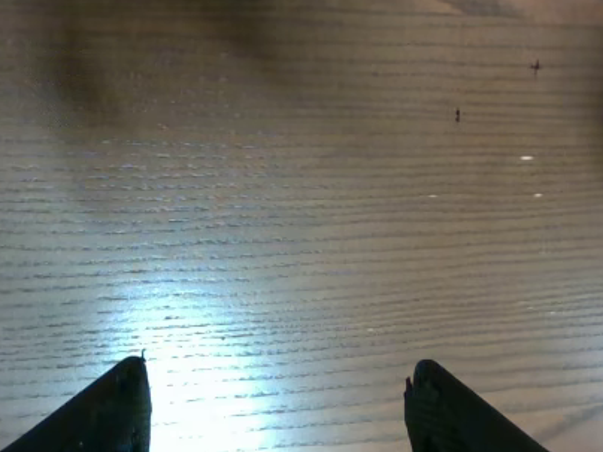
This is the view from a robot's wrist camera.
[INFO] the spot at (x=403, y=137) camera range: 179 mm
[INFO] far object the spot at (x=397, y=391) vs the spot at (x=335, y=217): the spot at (x=397, y=391)
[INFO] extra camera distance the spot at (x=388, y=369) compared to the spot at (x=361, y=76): 37 mm
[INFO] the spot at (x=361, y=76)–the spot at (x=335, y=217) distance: 50 mm
